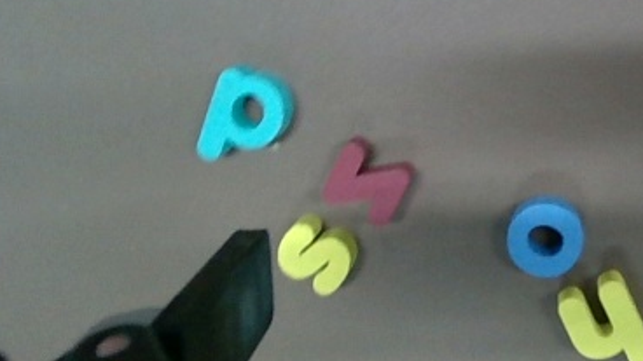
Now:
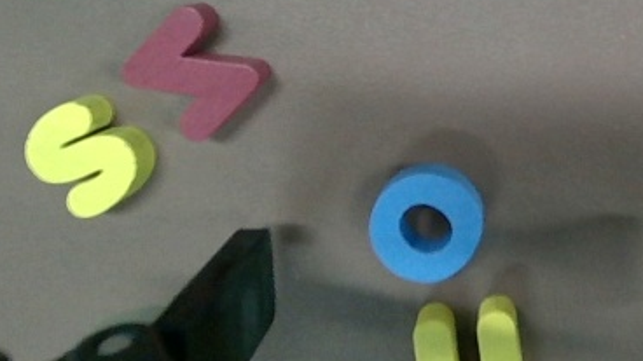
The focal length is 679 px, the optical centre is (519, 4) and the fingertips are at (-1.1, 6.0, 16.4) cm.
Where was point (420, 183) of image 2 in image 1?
[532, 213]
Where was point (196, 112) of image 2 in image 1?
[376, 207]
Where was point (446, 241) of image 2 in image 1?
[561, 245]
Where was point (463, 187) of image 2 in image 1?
[561, 207]
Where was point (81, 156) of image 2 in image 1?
[313, 255]
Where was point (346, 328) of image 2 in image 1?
[513, 319]
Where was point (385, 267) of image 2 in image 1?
[526, 273]
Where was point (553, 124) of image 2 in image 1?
[608, 147]
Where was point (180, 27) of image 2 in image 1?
[351, 157]
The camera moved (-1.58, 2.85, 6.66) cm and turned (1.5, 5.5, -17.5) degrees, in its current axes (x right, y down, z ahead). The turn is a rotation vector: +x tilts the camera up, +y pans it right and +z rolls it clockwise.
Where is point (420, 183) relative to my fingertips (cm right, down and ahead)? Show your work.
In image 1: (532, 213)
Lens distortion: small
With the camera's turn undone = (532, 213) rotated by (-1.5, -5.5, 17.5) degrees = (400, 218)
Disparity in y = 218 - 183 = 35 px
Pixels from centre = 218 - 4 = 214 px
Depth = (focal length * move down - pixels from centre * move ahead) / disparity = (679 * 2.85 - 214 * 6.66) / 35 = (1935.15 - 1425.24) / 35 = 509.91 / 35 = 14.6 cm
Right of the camera = (x - centre x) * depth / focal length = (420 - 519) * 14.6 / 679 = -2.1 cm
Down from the camera = (y - centre y) * depth / focal length = (183 - 4) * 14.6 / 679 = 3.8 cm
Offset = (right, down, depth) - fingertips = (-2.1, 3.8, 14.6) - (-1.1, 6.0, 16.4) = (-1.0, -2.2, -1.8) cm
Between the fingers? no
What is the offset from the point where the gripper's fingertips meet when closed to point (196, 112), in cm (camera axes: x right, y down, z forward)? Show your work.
In image 1: (376, 207)
Lens distortion: small
With the camera's turn undone = (376, 207) rotated by (-1.5, -5.5, 17.5) degrees = (246, 168)
Disparity in y = 168 - 112 = 56 px
Pixels from centre = 168 - 4 = 164 px
Depth = (focal length * move down - pixels from centre * move ahead) / disparity = (679 * 2.85 - 164 * 6.66) / 56 = (1935.15 - 1092.24) / 56 = 842.91 / 56 = 15.1 cm
Right of the camera = (x - centre x) * depth / focal length = (196 - 519) * 15.1 / 679 = -7.2 cm
Down from the camera = (y - centre y) * depth / focal length = (112 - 4) * 15.1 / 679 = 2.4 cm
Offset = (right, down, depth) - fingertips = (-7.2, 2.4, 15.1) - (-1.1, 6.0, 16.4) = (-6.1, -3.6, -1.3) cm
Between the fingers? no
